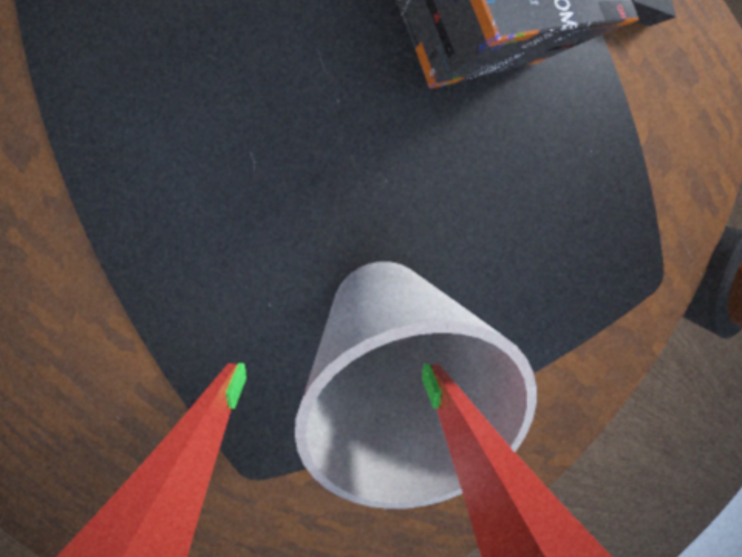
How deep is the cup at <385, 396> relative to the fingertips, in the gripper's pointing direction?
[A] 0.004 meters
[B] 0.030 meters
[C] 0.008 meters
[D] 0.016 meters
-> B
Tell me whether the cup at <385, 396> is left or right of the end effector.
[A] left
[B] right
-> B
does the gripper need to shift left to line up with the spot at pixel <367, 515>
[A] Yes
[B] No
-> B
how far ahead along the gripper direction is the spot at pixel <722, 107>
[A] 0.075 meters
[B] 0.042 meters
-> A
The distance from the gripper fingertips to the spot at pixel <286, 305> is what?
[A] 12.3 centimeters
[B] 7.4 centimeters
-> B
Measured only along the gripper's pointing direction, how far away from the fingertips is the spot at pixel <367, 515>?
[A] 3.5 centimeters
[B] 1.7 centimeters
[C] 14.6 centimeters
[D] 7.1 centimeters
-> D
